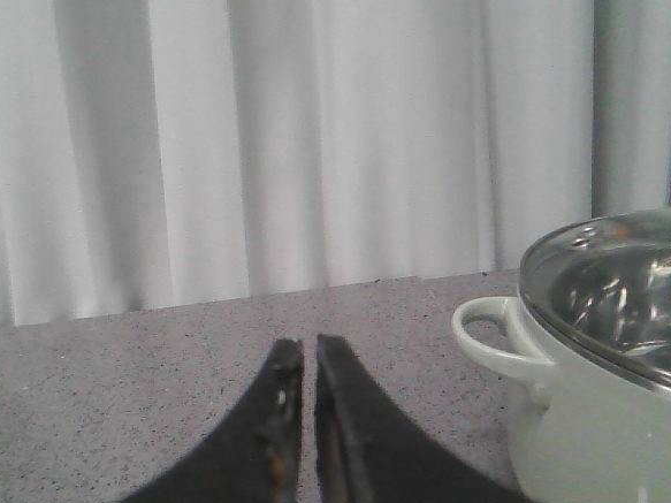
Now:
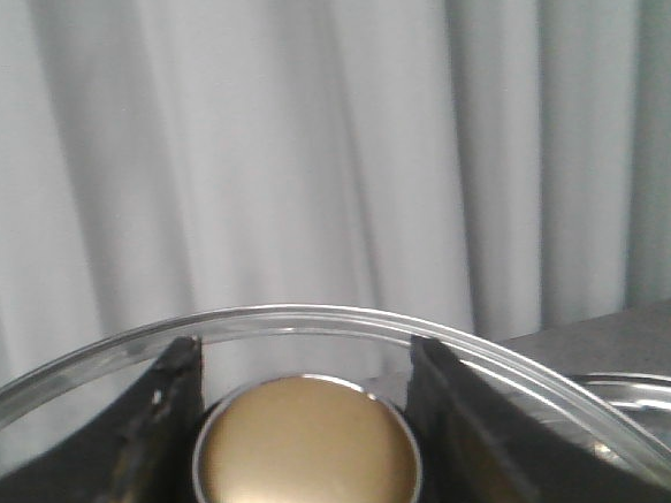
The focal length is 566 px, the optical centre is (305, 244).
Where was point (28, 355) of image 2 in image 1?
[185, 220]
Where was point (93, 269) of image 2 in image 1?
[242, 148]
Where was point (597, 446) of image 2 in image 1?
out of view
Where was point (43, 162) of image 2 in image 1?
[209, 47]
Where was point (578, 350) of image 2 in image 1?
out of view
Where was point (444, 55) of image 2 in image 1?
out of view
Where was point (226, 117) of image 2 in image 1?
[366, 11]
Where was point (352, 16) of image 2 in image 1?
out of view
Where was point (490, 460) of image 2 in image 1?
on the gripper
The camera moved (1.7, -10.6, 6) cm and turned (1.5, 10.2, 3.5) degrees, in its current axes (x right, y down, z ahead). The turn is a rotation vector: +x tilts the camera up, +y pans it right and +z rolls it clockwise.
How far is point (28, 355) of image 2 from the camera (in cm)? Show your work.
Match in image 1: (185, 220)
Lens distortion: small
Corrected for the turn = (185, 220) rotated by (-1.5, -10.2, -3.5) degrees = (74, 245)
Disparity in y = 245 - 355 = -110 px
Pixels from centre = 245 - 244 = 1 px
Depth = (focal length * move down - pixels from centre * move ahead) / disparity = (566 * (-10.6) - 1 * 6) / (-110) = (-5999.6 - 6) / (-110) = -6005.6 / (-110) = 54.6 cm
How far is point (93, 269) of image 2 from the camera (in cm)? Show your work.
Match in image 1: (242, 148)
Lens distortion: small
Corrected for the turn = (242, 148) rotated by (-1.5, -10.2, -3.5) degrees = (132, 167)
Disparity in y = 167 - 269 = -102 px
Pixels from centre = 167 - 244 = -77 px
Depth = (focal length * move down - pixels from centre * move ahead) / disparity = (566 * (-10.6) - (-77) * 6) / (-102) = (-5999.6 - (-462)) / (-102) = -5537.6 / (-102) = 54.3 cm
